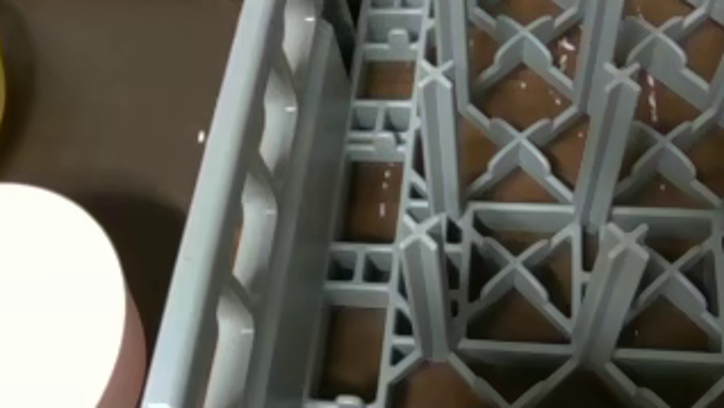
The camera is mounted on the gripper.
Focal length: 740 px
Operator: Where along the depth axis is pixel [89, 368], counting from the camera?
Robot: about 27.7 cm
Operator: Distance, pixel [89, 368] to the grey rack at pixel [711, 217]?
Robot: about 23.7 cm
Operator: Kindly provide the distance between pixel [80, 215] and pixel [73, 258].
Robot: about 2.3 cm
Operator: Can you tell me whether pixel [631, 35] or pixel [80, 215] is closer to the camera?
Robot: pixel [80, 215]
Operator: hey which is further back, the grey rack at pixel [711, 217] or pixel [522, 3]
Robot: pixel [522, 3]
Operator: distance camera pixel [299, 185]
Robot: about 25.3 cm
